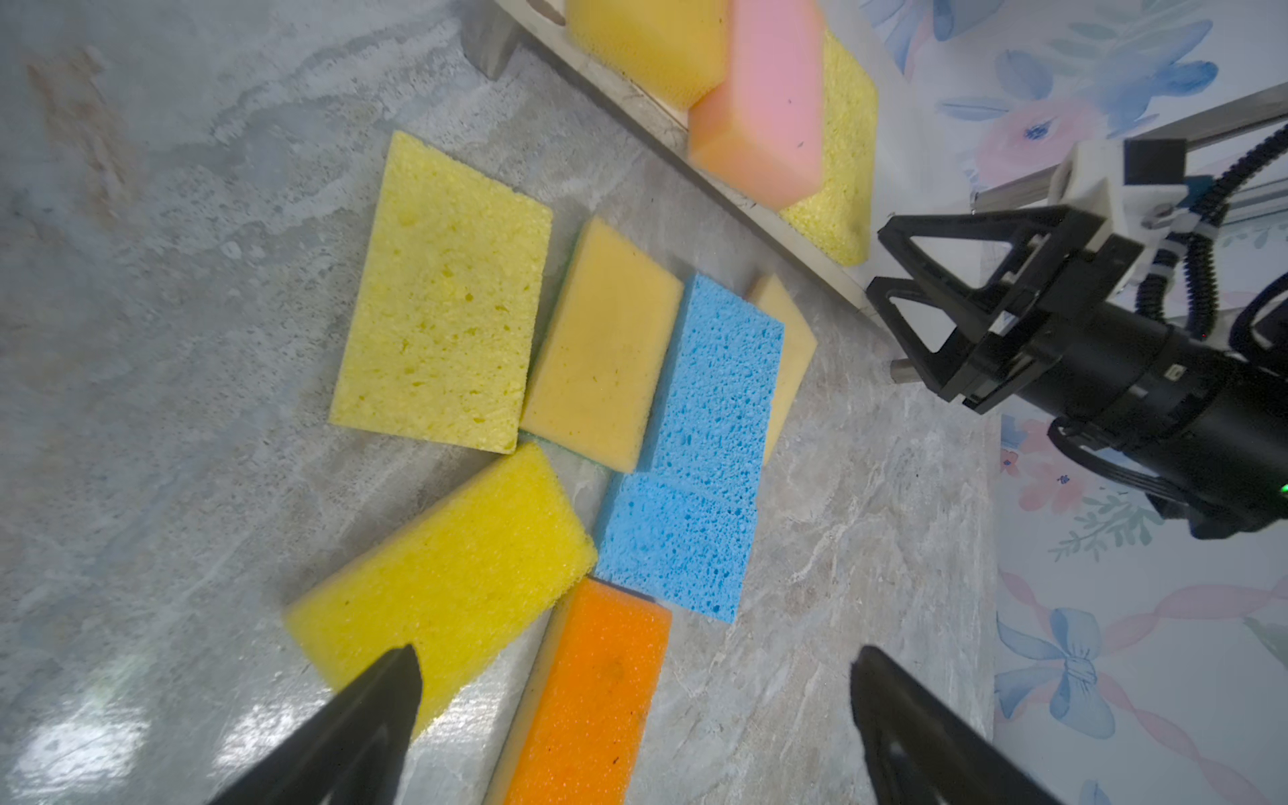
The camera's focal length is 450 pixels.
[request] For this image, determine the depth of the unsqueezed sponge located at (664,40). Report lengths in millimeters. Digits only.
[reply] 186
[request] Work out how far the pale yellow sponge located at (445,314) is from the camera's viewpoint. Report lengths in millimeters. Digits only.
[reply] 201
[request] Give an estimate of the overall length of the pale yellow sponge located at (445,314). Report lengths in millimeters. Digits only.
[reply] 119
